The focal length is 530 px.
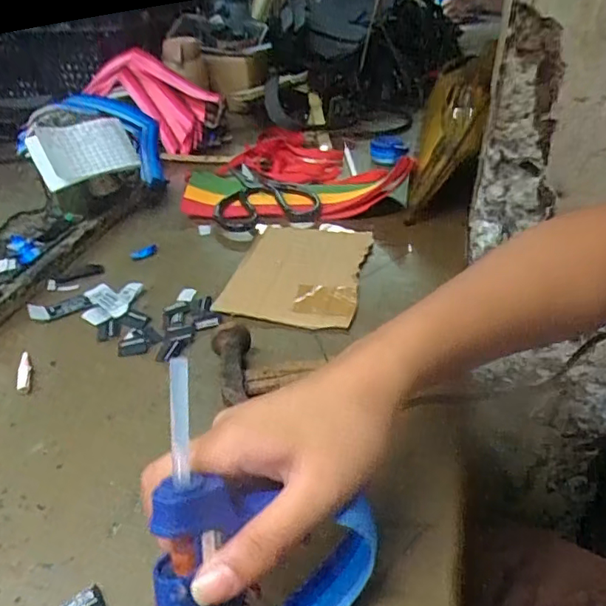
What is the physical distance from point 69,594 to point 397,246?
1.427 feet

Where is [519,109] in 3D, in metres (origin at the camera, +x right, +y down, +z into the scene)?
(0.181, -0.162, 0.441)

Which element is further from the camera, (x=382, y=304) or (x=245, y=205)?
(x=245, y=205)

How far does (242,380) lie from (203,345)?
0.256 ft

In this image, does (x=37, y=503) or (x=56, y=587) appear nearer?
(x=56, y=587)

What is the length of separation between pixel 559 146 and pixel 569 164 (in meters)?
0.018

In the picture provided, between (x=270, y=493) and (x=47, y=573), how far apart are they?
0.160m

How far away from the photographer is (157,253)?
589 millimetres

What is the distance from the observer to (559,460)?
65.6 centimetres

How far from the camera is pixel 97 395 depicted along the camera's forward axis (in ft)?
1.349

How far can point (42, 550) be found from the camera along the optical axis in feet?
1.004

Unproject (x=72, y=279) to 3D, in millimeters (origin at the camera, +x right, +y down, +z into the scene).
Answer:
(-236, -24, 539)

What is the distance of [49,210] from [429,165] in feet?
1.466

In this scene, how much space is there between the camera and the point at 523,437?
2.126 ft

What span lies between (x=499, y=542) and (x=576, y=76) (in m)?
0.396

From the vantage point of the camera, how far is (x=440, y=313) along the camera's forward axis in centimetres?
27.0

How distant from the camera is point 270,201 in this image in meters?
0.655

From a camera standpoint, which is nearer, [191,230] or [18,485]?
[18,485]

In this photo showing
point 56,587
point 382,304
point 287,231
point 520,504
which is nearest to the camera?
point 56,587

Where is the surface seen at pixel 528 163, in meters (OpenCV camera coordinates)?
(0.199, -0.123, 0.467)

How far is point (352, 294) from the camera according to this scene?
0.497 metres

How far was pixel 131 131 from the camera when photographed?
816mm

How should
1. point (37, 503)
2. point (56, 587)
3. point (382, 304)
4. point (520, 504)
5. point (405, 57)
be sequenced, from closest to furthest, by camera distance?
1. point (56, 587)
2. point (37, 503)
3. point (382, 304)
4. point (520, 504)
5. point (405, 57)
